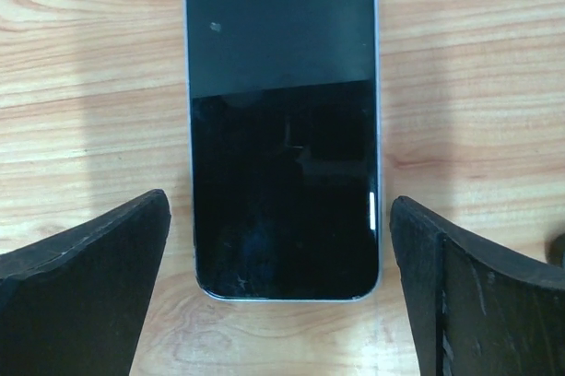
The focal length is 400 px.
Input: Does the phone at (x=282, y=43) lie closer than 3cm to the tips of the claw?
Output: no
